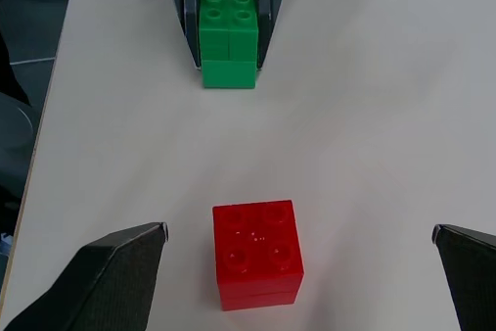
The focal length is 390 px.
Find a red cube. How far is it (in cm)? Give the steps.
Pixel: (259, 271)
Edge pixels: (216, 258), (300, 251)
Apparent span = √((300 - 216)² + (258 - 251)²) = 84 px
True span ≈ 3.0 cm
Depth = focal length × true span / apparent span = 390 × 3.0 / 84 = 13.9 cm
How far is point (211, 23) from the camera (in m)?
0.193
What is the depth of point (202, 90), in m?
0.222
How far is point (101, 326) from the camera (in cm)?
6.4
